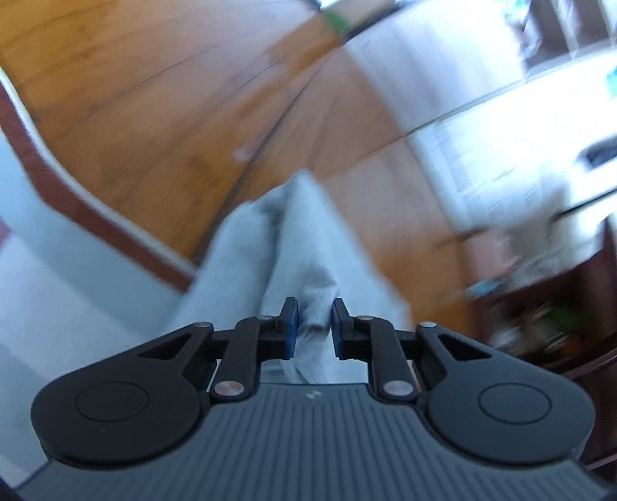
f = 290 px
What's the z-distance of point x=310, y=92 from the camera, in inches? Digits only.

21

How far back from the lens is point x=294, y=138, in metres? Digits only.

0.42

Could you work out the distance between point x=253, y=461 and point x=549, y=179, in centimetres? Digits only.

156

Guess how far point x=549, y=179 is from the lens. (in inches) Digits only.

40

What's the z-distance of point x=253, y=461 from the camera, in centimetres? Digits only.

4

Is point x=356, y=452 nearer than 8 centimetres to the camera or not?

Yep.

